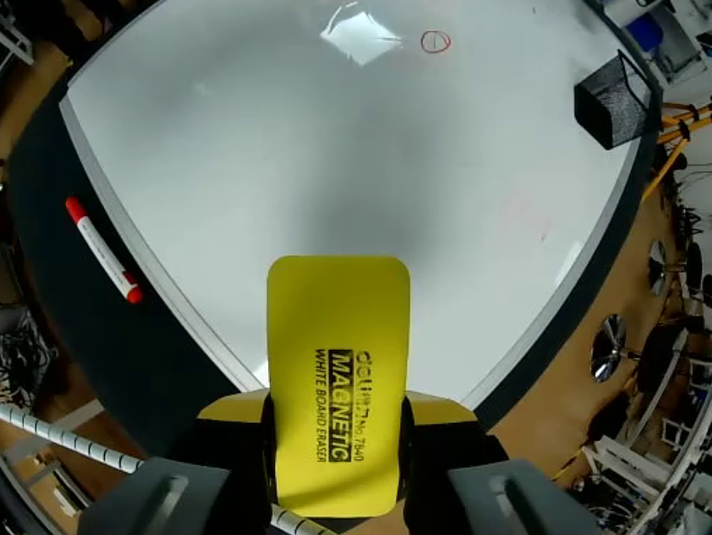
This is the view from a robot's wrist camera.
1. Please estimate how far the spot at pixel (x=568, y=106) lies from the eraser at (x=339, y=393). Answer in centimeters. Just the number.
38.7
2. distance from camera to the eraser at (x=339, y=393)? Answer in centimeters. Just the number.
8.7
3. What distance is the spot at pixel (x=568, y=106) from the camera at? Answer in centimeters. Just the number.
24.8
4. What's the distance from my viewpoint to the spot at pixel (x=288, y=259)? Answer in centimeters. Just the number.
9.2
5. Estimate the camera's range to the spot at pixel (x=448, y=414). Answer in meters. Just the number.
0.081
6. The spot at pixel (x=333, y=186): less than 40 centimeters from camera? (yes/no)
Yes
